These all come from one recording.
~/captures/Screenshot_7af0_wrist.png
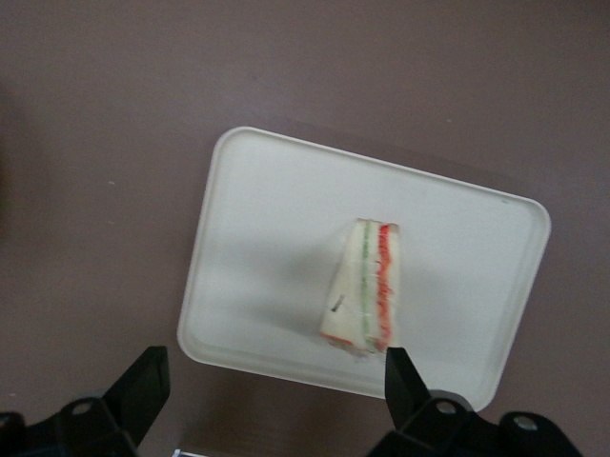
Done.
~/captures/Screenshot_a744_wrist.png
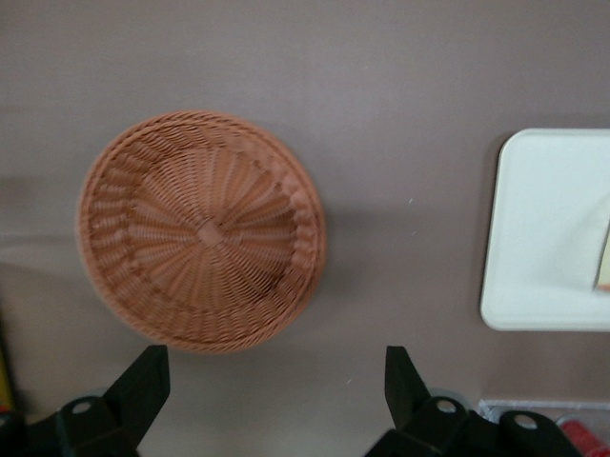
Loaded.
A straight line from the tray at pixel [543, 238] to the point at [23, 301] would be 0.71 m long.
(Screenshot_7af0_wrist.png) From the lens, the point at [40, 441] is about 0.10 m away.
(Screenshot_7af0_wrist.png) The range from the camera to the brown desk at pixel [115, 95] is 0.38 m.
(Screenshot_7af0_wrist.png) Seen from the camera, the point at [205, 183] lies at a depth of 0.40 m.
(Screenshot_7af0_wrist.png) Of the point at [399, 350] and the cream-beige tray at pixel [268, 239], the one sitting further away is the cream-beige tray at pixel [268, 239].
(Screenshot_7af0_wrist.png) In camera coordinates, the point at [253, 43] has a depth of 0.38 m.
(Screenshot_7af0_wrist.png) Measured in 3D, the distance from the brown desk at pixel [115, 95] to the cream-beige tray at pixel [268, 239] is 0.22 m.
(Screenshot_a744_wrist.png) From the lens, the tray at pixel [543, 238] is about 0.48 m away.
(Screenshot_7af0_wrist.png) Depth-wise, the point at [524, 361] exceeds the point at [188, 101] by 0.06 m.
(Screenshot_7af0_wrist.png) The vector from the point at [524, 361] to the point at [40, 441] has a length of 0.49 m.
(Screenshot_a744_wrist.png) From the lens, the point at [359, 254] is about 0.49 m away.
